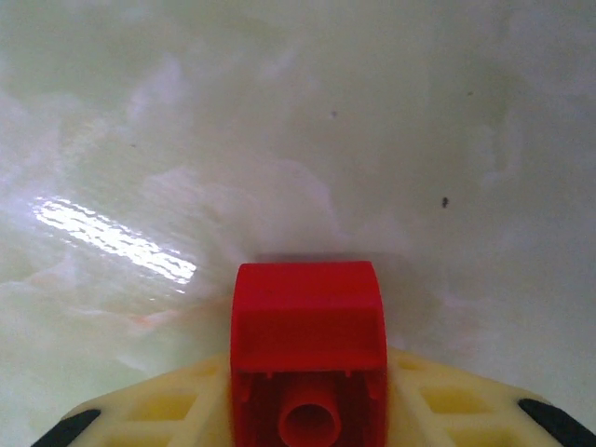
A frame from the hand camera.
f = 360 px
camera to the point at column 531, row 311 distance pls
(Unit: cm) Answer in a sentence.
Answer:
I'd say 9.5 cm.
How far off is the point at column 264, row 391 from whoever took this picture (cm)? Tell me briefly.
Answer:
About 7.9 cm.
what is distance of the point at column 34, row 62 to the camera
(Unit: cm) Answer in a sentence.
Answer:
Its depth is about 8.4 cm.
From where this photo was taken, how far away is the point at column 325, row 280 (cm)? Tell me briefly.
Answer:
Depth: 8.2 cm.
